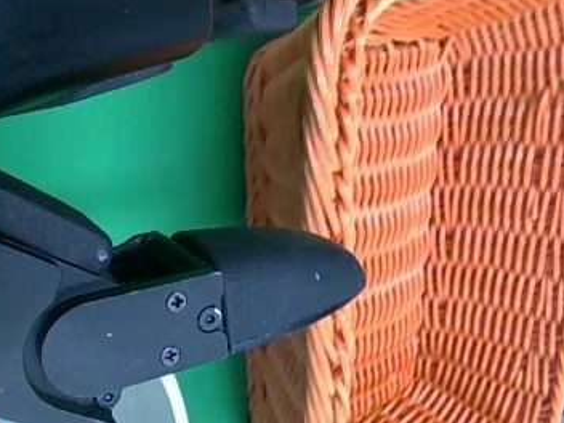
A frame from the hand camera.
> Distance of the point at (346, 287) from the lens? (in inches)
roughly 4.4 inches
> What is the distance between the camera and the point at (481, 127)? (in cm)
roughly 33.3 centimeters
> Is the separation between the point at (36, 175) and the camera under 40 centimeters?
yes
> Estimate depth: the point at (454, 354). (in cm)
roughly 38.3 centimeters
